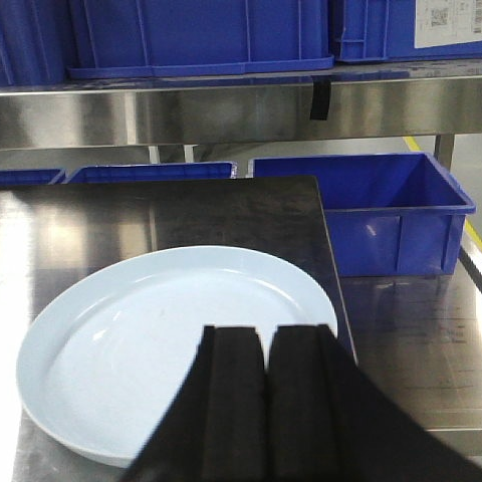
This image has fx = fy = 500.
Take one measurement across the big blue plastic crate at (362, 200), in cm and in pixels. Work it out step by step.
Actual span: about 28.6 cm
Opposite edges: (362, 154), (363, 275)
Span in the image = sqrt((363 - 362)^2 + (275 - 154)^2) = 121 px
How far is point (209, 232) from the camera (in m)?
0.470
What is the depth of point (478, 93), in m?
0.494
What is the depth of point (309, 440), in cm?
8.0
